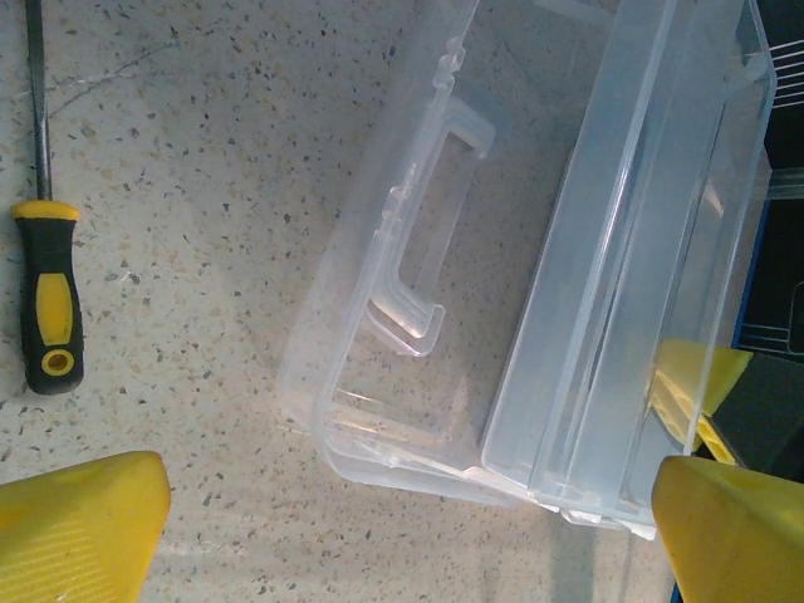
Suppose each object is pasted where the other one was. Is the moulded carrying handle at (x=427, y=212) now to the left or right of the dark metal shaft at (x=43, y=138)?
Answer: left
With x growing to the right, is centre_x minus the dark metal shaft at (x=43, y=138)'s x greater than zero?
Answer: yes
